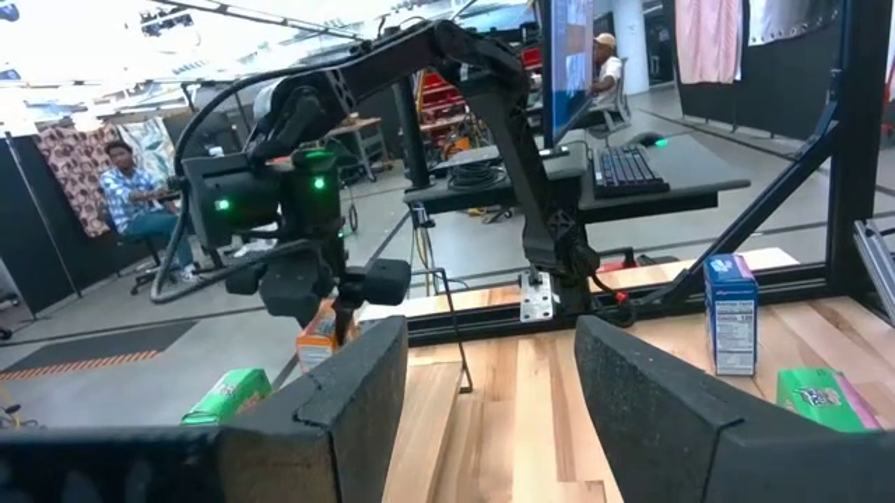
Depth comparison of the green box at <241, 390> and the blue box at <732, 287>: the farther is the blue box.
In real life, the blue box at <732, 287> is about 13.7 centimeters long.
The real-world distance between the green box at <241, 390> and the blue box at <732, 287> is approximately 50.5 centimeters.
